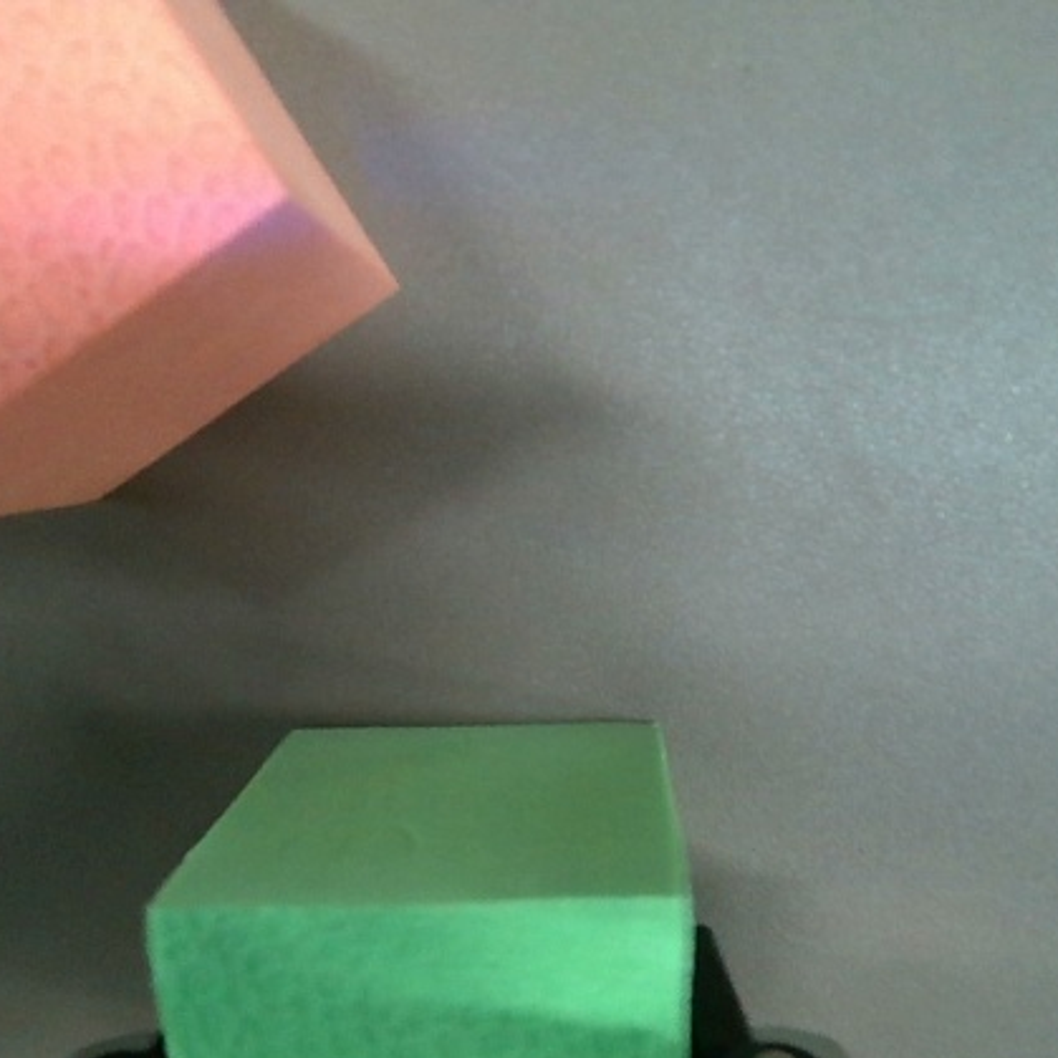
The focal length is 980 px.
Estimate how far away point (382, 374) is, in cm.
15.1
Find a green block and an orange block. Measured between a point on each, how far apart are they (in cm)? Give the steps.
Green block: pixel (420, 953), depth ≈ 9.9 cm
Orange block: pixel (34, 233), depth ≈ 8.8 cm
Offset in the image plane ≈ 7.7 cm
Depth offset = 9.9 - 8.8 = 1.1 cm
Straight-line distance = √(offset in the image plane² + depth offset²) = √(7.7² + 1.1²) = 7.8 cm
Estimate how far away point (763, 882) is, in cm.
16.4
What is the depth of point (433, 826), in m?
0.118
